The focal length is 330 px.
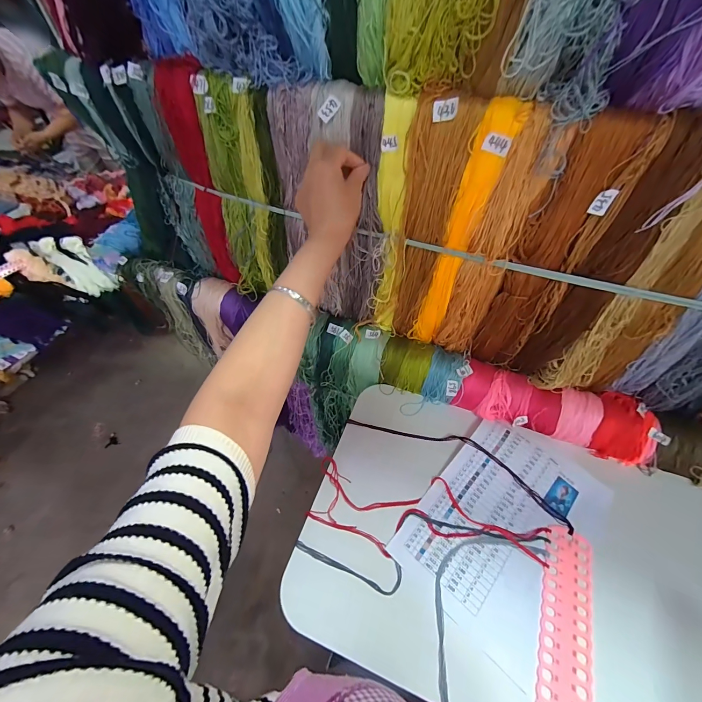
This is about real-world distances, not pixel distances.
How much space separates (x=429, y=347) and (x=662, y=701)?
19.74 inches

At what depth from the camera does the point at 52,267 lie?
1231 millimetres

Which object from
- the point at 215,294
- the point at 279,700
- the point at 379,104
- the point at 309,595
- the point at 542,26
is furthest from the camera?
the point at 215,294

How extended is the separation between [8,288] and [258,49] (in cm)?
136.5

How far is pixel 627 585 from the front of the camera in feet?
1.405

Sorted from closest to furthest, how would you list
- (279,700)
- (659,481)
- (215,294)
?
(279,700) < (659,481) < (215,294)

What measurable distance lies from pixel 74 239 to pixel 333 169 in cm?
137.5

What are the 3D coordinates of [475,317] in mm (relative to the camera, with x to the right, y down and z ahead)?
(199, -53, 522)

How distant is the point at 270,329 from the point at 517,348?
0.413 m

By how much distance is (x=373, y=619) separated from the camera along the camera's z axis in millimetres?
427

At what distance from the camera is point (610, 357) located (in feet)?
1.538

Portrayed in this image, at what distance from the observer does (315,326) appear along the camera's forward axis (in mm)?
623

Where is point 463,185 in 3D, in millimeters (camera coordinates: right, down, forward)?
(140, -207, 409)

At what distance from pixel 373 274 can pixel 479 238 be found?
0.163 m

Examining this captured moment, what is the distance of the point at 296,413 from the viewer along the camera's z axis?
856 mm

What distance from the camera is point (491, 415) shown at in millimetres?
546

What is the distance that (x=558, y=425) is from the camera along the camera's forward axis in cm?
52.5

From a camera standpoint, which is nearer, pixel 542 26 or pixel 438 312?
pixel 542 26

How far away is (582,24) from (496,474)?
1.738 ft

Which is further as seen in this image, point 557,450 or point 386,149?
point 557,450

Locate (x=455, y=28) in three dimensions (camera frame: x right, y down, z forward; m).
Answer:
(0.105, -0.323, 0.329)

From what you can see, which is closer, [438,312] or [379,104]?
[379,104]

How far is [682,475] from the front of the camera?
0.492 m
